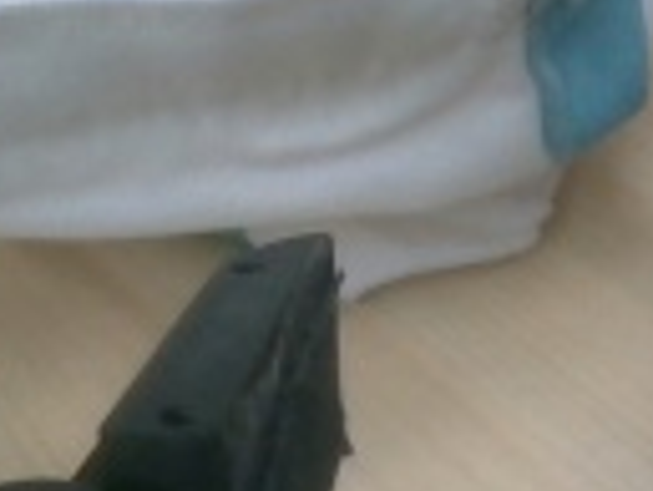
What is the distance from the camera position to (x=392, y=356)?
200 mm

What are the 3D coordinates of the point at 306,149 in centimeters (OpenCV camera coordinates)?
(-0.2, -1.4, 16.7)

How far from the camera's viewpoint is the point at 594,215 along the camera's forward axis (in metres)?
0.207

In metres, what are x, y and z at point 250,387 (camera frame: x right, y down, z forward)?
(-0.005, 0.010, 0.077)

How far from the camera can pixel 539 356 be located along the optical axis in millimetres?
194

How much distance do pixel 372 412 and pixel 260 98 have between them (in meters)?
0.064

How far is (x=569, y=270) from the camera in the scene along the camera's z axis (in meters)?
0.202

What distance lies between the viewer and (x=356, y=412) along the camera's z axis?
195mm

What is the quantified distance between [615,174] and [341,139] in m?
0.070

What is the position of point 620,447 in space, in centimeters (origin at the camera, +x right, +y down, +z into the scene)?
(5.0, 3.4, 18.1)

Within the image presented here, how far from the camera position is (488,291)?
20.3 cm

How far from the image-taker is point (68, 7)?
145 millimetres

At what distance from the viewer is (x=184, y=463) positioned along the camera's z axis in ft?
0.233

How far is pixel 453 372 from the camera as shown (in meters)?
0.196
